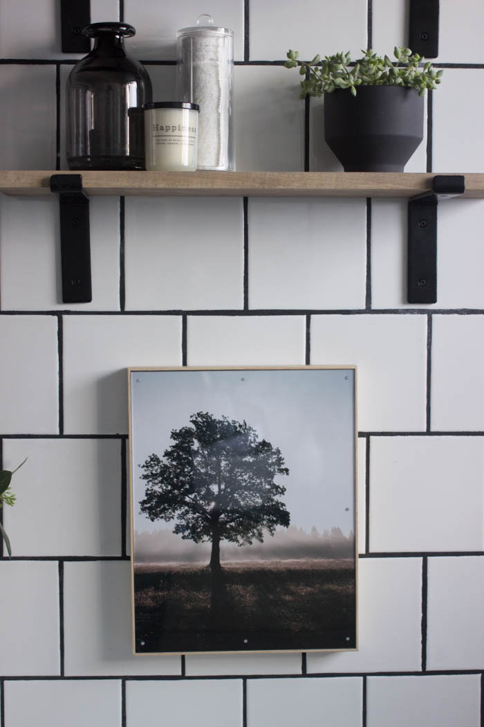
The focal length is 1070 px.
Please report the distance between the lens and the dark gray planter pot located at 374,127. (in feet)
4.2
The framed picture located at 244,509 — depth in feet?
4.5
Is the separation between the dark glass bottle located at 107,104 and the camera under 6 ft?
yes
